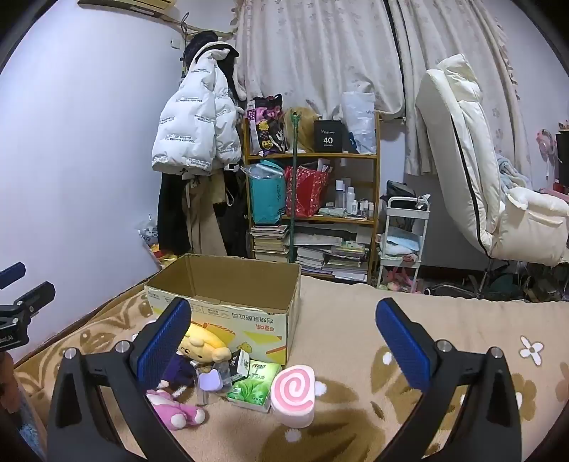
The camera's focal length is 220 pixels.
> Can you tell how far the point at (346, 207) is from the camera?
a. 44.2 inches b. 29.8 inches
a.
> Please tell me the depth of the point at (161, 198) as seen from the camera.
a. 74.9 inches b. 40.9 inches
b.
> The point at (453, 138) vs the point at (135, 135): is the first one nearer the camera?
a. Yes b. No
a.
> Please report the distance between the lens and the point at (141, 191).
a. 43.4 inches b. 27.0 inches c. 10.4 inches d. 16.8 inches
a.
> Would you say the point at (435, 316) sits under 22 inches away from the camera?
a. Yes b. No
a.
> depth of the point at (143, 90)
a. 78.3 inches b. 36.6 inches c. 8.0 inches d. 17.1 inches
b.
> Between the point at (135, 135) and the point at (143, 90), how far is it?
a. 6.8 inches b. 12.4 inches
b.
